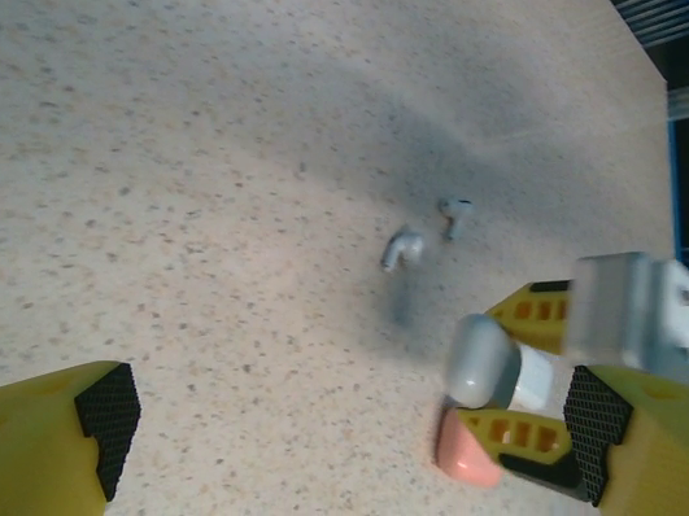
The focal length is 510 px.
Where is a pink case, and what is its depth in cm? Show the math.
Pixel: (463, 453)
Edges: (440, 427), (483, 487)
Size in pixels = √((483 − 440)² + (487 − 427)²) = 74 px
Real size ≈ 4.8 cm
Distance = focal length × real size / size in pixels = 510 × 4.8 / 74 = 33.1 cm
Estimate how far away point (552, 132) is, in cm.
49.6
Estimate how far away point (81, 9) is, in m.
0.200
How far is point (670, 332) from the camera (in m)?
0.161
